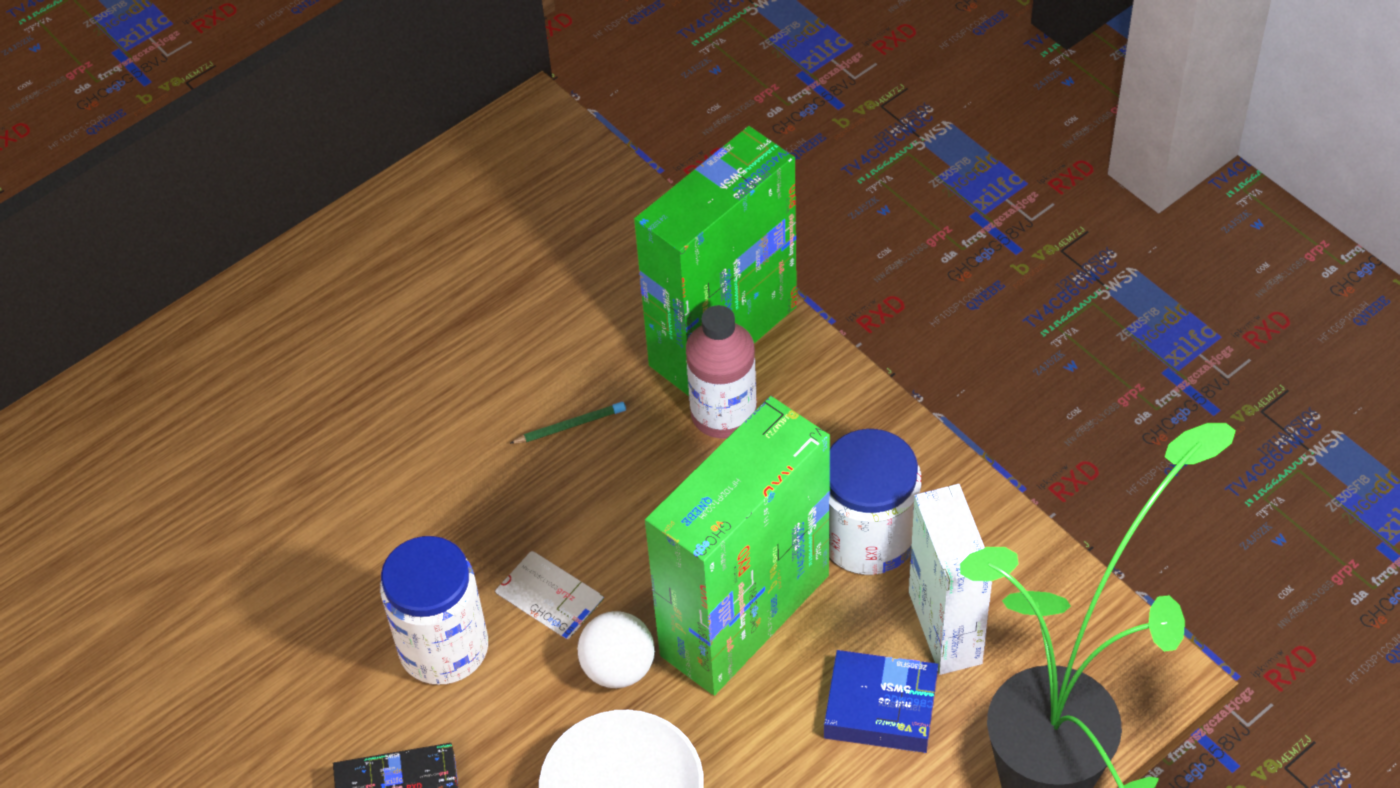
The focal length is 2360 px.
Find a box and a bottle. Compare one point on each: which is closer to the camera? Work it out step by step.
Box: pixel (740, 544), depth ≈ 192.3 cm
Bottle: pixel (720, 373), depth ≈ 214.1 cm
Compare the depths: 192.3 < 214.1
Closer to the camera: box
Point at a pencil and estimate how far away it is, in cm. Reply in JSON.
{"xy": [571, 423], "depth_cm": 223.1}
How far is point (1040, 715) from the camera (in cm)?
193.0
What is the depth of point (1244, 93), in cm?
335.8
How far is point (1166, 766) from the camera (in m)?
2.910
